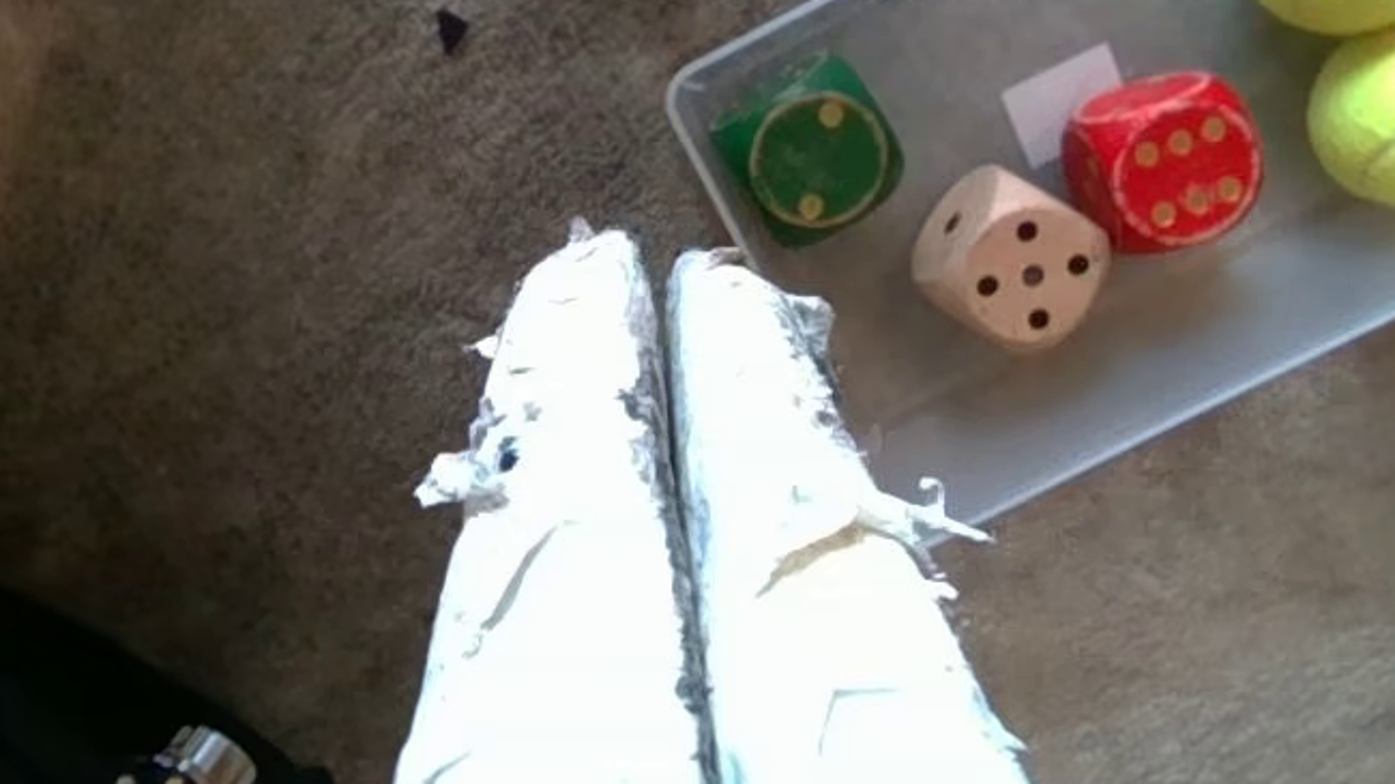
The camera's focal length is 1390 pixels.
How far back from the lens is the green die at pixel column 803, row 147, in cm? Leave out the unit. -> 44.5
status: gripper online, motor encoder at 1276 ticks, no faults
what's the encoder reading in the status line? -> 1276 ticks
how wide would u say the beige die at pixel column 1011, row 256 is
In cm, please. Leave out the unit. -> 6.1
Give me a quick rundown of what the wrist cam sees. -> A gripper with two white, ragged-edged fingers is pointing over a brown carpet-like surface. To the upper right is a translucent plastic bin holding several dice, a small white piece of paper or card, and yellow-green balls. There's also a dark object with a shiny metallic part at the lower left.
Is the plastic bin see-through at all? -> Yes, the bin is translucent.
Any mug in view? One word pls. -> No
